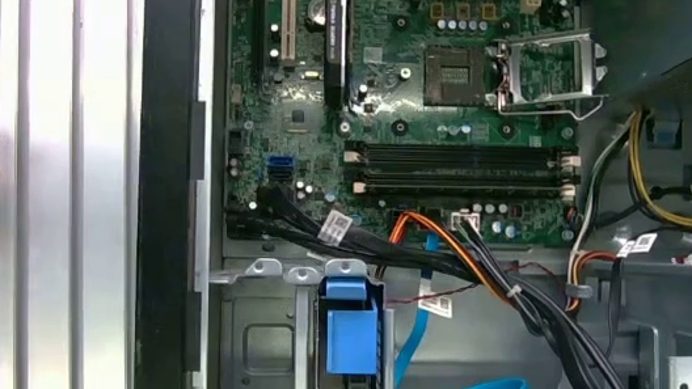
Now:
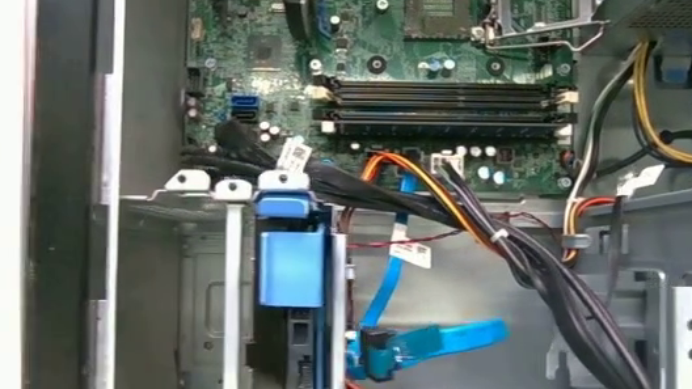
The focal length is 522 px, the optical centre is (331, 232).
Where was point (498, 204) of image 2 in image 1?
[508, 253]
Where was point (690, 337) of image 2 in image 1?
out of view
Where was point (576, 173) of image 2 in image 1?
[578, 227]
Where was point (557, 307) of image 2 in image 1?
[566, 357]
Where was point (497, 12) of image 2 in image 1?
[508, 82]
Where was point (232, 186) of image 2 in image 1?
[302, 273]
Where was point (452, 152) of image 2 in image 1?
[469, 210]
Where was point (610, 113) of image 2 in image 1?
[608, 173]
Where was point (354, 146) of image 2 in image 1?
[381, 203]
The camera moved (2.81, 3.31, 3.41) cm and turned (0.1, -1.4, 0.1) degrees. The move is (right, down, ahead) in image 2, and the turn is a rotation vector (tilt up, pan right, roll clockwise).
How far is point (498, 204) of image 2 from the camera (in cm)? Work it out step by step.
Same point in image 1: (508, 253)
Lens distortion: small
With the camera's turn undone = (508, 253) rotated by (-0.1, 1.4, -0.1) degrees = (522, 254)
Shift in y = 254 − 204 = 50 px
Pixels from centre = 254 − 232 = 22 px
Depth = (focal length × move down − pixels from centre × move ahead) / shift = (522 × 3.31 − 22 × 3.41) / 50 = (1727.82 − 75.02) / 50 = 1652.8 / 50 = 33.1 cm
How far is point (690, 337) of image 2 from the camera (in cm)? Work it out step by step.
Same point in image 1: out of view, so can't triangulate
Depth by eye ≈ 17.7 cm
